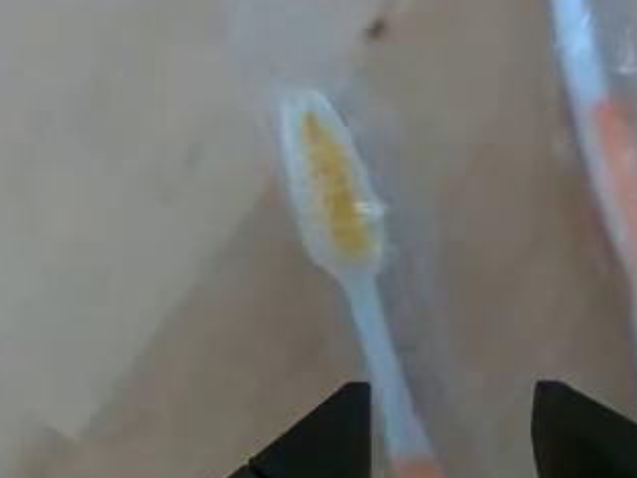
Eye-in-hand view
How far apart, point to point, are the orange-handled toothbrush at <352, 282> and point <311, 295>? (in centimeters) Answer: 0.8 centimetres
How far apart, point to point, are point <372, 29> and point <201, 105>? (in centimeters) Answer: 3.3 centimetres
How far apart, point to point, are point <566, 407> and point <82, 195>? (in centimeters) Answer: 8.8 centimetres
